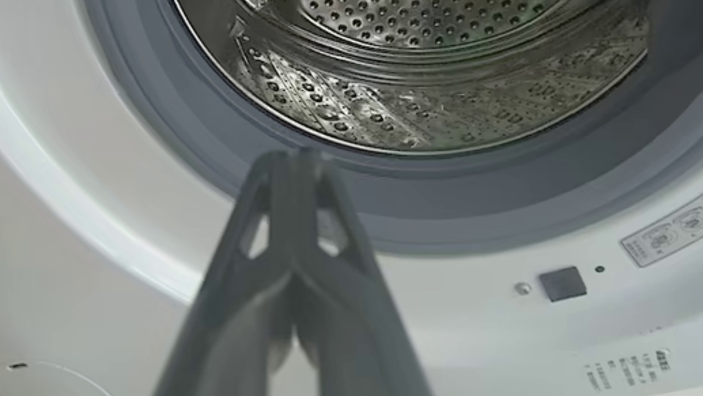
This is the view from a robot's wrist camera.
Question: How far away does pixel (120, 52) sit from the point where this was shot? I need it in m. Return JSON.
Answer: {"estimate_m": 0.349}

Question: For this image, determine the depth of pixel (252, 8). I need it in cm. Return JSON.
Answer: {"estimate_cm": 73.1}

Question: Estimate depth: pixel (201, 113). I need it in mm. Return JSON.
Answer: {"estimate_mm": 379}

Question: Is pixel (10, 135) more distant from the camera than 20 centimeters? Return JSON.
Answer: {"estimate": true}

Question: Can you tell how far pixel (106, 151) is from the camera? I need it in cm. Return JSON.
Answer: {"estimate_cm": 39.2}

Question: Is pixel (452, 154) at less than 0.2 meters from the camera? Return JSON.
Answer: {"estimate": false}

